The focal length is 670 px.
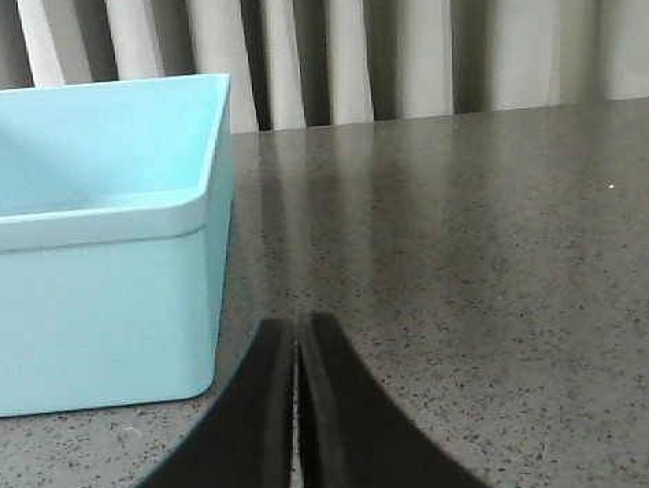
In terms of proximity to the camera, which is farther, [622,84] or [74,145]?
[622,84]

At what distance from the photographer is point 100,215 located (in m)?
0.270

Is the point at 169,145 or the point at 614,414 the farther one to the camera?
the point at 169,145

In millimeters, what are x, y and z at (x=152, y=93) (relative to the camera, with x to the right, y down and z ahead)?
(-145, -127, 558)

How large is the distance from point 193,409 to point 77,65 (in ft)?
1.831

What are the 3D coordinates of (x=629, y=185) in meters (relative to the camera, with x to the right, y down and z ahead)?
(0.240, -0.046, 0.537)

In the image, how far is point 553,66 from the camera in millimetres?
750

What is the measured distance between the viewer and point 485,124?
72.5 cm

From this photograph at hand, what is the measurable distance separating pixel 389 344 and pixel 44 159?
1.214ft

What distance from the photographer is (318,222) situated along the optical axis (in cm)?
51.2

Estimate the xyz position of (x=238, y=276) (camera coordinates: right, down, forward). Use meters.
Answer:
(-0.056, 0.021, 0.437)

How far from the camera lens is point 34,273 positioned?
0.920 ft

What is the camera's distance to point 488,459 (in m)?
0.279

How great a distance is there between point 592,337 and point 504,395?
6.9 centimetres

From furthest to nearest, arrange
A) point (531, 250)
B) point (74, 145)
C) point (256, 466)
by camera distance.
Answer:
point (74, 145), point (531, 250), point (256, 466)

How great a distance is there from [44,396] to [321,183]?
33.1 centimetres

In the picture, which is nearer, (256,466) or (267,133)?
(256,466)

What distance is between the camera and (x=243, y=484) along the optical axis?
0.069m

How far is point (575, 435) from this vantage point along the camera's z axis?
289mm

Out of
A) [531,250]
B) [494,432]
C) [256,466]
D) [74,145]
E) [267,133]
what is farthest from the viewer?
[267,133]

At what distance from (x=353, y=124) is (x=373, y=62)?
0.076m

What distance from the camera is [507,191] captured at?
1.788ft

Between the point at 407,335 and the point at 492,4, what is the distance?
0.501 m
